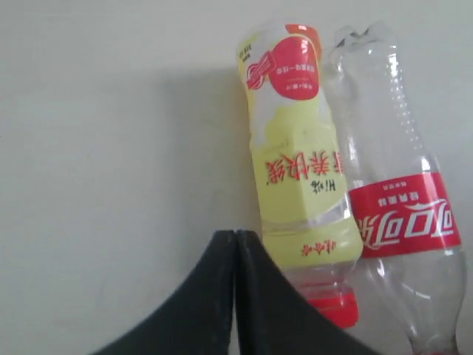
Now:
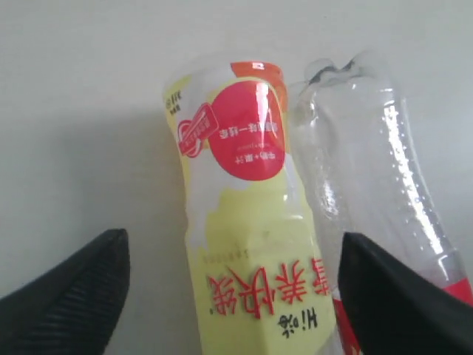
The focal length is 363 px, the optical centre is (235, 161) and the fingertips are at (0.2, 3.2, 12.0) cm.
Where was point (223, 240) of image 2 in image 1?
[277, 135]
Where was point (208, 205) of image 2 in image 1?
[267, 117]
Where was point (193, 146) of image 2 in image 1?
[258, 81]
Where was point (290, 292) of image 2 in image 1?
[318, 168]
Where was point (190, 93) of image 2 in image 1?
[257, 45]
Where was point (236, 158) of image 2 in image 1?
[287, 86]
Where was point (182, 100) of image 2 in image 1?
[252, 50]
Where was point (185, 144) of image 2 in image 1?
[252, 81]
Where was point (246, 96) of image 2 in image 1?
[294, 46]
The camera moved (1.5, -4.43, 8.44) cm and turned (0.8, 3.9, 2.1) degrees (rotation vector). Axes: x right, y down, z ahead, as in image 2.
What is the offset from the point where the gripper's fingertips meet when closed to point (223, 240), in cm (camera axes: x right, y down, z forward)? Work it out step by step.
Same point in image 1: (277, 135)
Lens distortion: small
With the camera's turn undone = (277, 135) rotated by (-0.8, -3.9, -2.1) degrees = (251, 139)
Shift in y = 139 - 240 = -101 px
Pixels from centre = 139 - 161 = -22 px
Depth = (focal length · move down - pixels from centre · move ahead) / shift = (363 · (-4.43) - (-22) · 8.44) / (-101) = (-1608.09 - (-185.68)) / (-101) = -1422.41 / (-101) = 14.1 cm
Right of the camera = (x - centre x) · depth / focal length = (223 - 235) · 14.1 / 363 = -0.5 cm
Down from the camera = (y - centre y) · depth / focal length = (240 - 161) · 14.1 / 363 = 3.1 cm
From the fingertips = (right, down, depth) - fingertips = (-0.5, 3.1, 14.1) - (0.2, 3.2, 12.0) = (-0.7, -0.1, 2.1) cm
Between the fingers? no
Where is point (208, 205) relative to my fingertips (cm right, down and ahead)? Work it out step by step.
Same point in image 1: (267, 117)
Lens distortion: small
With the camera's turn undone = (267, 117) rotated by (-0.8, -3.9, -2.1) degrees = (241, 122)
Shift in y = 122 - 205 = -83 px
Pixels from centre = 122 - 161 = -39 px
Depth = (focal length · move down - pixels from centre · move ahead) / shift = (363 · (-4.43) - (-39) · 8.44) / (-83) = (-1608.09 - (-329.16)) / (-83) = -1278.93 / (-83) = 15.4 cm
Right of the camera = (x - centre x) · depth / focal length = (208 - 235) · 15.4 / 363 = -1.1 cm
Down from the camera = (y - centre y) · depth / focal length = (205 - 161) · 15.4 / 363 = 1.9 cm
From the fingertips = (right, down, depth) - fingertips = (-1.1, 1.9, 15.4) - (0.2, 3.2, 12.0) = (-1.3, -1.3, 3.4) cm
Between the fingers? no
